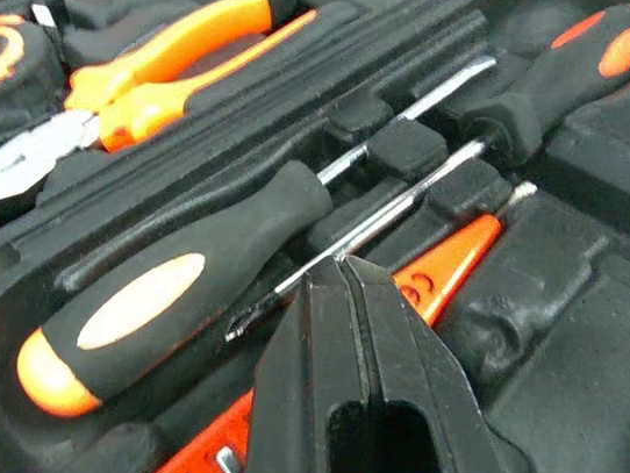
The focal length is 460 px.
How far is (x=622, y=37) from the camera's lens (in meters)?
0.151

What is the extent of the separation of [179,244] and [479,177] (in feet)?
0.255

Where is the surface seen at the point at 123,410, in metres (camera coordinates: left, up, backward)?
(0.039, -0.036, -0.091)

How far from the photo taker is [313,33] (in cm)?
16.3

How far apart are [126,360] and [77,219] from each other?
0.037m

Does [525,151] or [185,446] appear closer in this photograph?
[185,446]

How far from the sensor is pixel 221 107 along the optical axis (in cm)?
13.0

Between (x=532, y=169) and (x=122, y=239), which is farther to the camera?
(x=532, y=169)

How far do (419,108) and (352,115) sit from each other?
2.4 centimetres

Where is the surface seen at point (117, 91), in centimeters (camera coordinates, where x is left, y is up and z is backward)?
(5.9, 4.4, -13.5)

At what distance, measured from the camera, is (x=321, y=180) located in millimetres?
124

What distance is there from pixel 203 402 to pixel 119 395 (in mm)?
17

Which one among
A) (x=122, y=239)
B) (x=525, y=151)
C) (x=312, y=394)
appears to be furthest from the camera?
(x=525, y=151)

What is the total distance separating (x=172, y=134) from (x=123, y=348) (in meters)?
0.061

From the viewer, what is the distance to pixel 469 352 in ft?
0.304

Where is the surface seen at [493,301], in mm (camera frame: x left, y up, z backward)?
(-38, -14, -98)

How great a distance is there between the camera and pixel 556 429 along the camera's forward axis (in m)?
0.087

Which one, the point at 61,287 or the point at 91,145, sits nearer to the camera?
the point at 61,287

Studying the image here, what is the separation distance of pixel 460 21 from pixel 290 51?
63mm

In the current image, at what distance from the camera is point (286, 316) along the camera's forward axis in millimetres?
85

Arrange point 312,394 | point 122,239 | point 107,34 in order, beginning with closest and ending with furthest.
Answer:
point 312,394, point 122,239, point 107,34

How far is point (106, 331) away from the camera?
88mm

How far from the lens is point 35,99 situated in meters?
0.136
